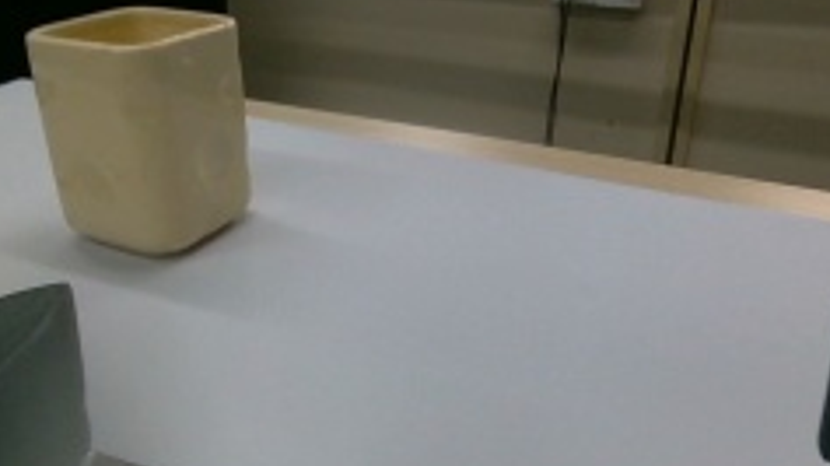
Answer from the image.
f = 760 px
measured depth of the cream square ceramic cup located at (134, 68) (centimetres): 34.1
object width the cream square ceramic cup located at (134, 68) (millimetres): 97
